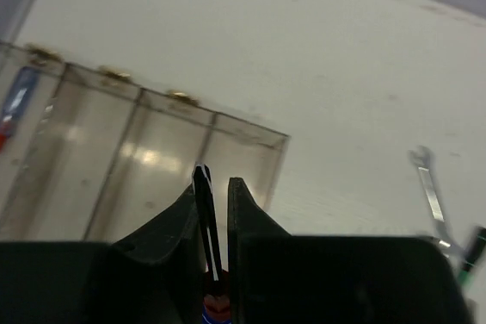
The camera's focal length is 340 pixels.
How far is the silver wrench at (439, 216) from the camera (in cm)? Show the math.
Real size ≈ 12.3 cm
Endpoints: (418, 149), (452, 255)
Size in the image = √((452 − 418)² + (255 − 149)²) = 111 px
Distance = focal length × real size ÷ size in the image = 340 × 12.3 ÷ 111 = 37.7 cm
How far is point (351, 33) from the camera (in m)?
0.403
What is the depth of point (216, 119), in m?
0.383
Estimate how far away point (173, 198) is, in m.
0.369
